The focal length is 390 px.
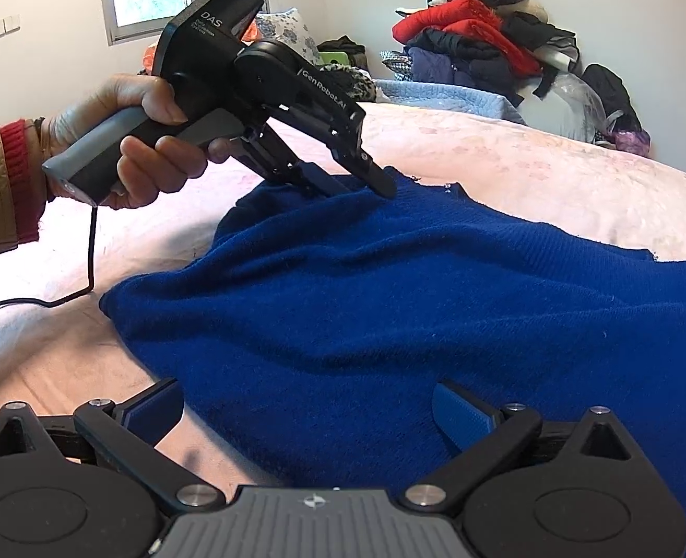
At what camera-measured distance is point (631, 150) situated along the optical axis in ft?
4.489

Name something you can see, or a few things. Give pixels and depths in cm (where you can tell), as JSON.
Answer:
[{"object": "black cable", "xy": [28, 300]}, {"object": "sheet", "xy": [553, 165], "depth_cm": 41.4}]

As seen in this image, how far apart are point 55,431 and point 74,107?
21.0 centimetres

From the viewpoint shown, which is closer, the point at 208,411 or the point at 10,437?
the point at 10,437

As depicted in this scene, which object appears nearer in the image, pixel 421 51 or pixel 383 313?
pixel 383 313

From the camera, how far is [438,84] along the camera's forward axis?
0.842m

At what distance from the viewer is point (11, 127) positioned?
172 millimetres

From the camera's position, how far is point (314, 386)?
0.549 feet

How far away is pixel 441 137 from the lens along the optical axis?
1.641 feet

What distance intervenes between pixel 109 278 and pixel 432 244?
9.49 inches

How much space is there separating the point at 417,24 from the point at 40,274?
5.915 ft

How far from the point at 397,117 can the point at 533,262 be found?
0.460m

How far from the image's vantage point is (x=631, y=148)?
1364 mm

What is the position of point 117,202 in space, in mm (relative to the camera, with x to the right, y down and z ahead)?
(-140, -49, 211)

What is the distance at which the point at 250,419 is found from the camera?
0.507 feet

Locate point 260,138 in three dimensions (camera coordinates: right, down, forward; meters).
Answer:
(-0.057, -0.098, 0.256)

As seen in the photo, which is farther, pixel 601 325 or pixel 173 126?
pixel 173 126

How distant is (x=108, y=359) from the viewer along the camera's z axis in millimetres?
199
